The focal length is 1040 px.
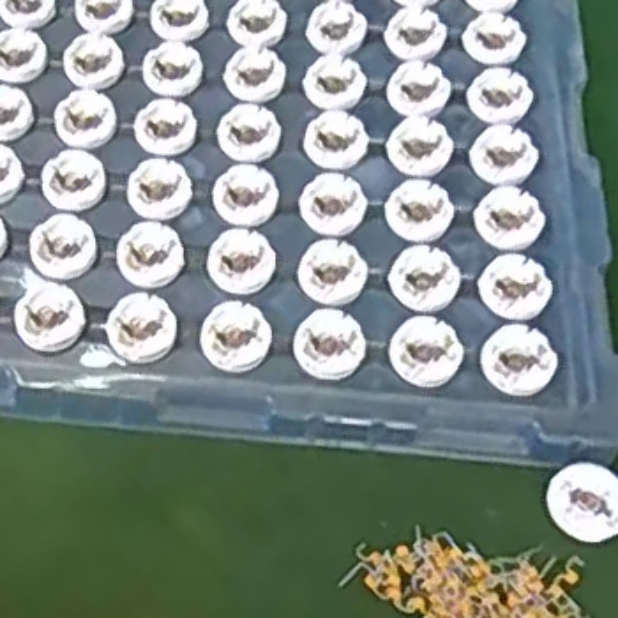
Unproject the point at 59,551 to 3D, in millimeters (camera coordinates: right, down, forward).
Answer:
(-79, 77, 325)

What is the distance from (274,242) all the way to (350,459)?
0.263 feet

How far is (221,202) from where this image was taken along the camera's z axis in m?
0.376

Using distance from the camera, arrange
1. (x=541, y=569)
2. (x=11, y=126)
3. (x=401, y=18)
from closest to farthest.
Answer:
1. (x=541, y=569)
2. (x=11, y=126)
3. (x=401, y=18)

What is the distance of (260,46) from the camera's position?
0.409 metres

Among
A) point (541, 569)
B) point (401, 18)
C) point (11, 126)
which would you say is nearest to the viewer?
point (541, 569)

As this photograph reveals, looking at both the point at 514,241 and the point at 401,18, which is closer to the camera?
the point at 514,241

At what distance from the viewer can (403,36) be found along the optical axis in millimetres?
419

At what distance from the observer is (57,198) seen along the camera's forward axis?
36.7 cm

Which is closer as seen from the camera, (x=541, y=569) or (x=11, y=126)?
(x=541, y=569)

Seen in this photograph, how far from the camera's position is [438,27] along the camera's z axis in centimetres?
42.3

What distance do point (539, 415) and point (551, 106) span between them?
12.6 cm

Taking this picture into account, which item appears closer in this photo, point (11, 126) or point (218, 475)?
point (218, 475)

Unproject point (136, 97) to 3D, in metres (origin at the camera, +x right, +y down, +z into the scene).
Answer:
(-0.066, -0.081, 0.390)

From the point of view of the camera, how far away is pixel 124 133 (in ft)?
1.263

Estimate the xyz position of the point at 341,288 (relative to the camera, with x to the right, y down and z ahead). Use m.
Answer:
(0.010, -0.007, 0.364)

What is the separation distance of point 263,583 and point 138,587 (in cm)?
3.8

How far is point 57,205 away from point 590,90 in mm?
208

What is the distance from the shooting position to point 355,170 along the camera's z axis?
0.390 m

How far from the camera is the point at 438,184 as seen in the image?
15.31 inches

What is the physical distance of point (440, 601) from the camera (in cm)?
32.9

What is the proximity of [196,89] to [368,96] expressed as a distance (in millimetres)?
66

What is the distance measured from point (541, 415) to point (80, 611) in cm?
15.9
